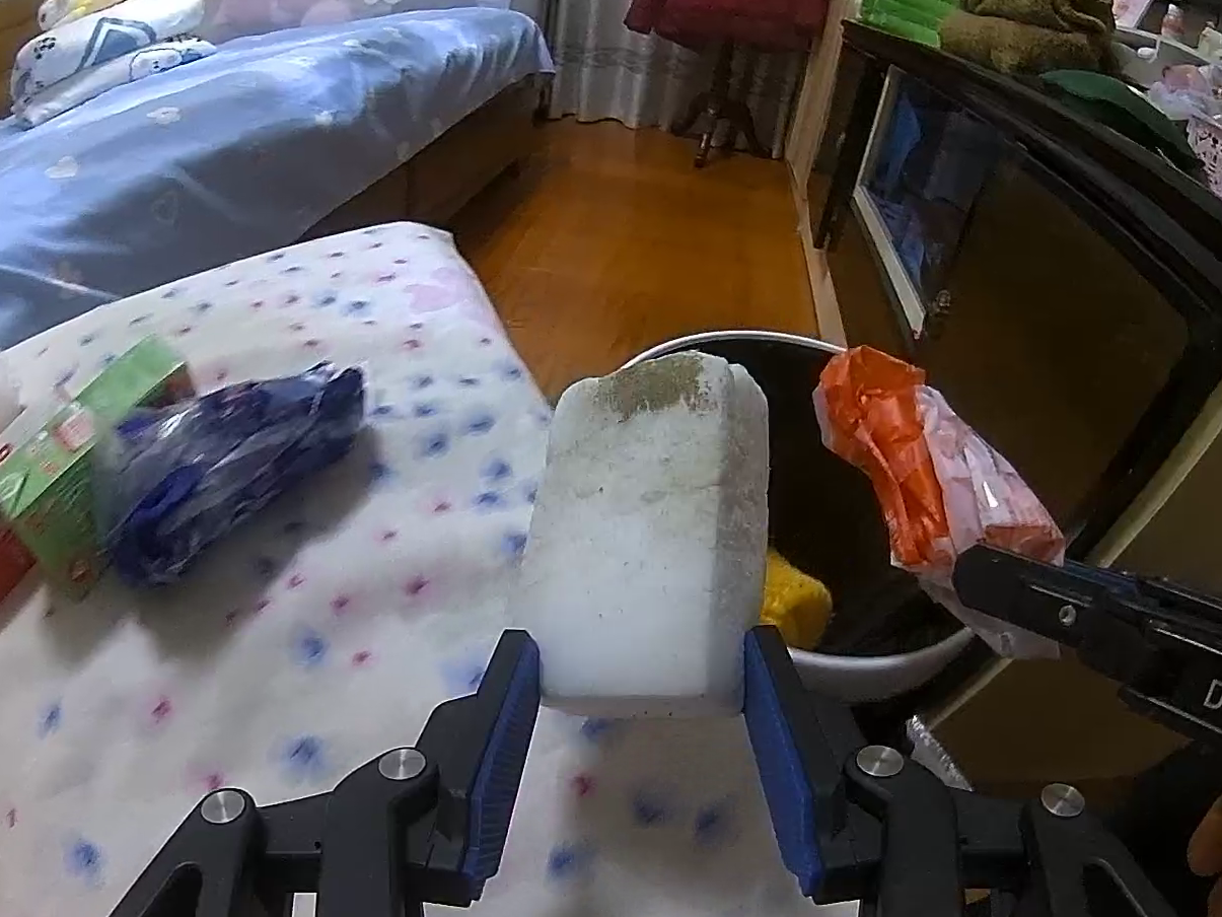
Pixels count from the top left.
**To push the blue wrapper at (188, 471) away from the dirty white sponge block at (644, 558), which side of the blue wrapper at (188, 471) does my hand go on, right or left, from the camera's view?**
Right.

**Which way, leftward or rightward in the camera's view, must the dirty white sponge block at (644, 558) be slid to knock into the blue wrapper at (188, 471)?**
Leftward.

